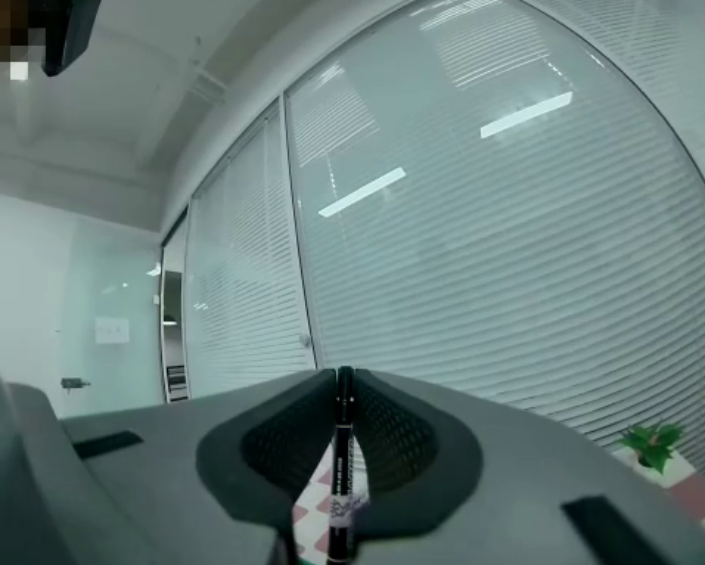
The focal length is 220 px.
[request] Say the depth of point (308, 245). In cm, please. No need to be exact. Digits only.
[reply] 67
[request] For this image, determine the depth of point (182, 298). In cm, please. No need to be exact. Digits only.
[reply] 128
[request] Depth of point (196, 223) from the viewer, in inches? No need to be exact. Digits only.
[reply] 50
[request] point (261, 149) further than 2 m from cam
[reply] no
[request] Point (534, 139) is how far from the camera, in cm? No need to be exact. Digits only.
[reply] 34
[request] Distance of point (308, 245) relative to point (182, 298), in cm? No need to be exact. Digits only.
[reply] 120
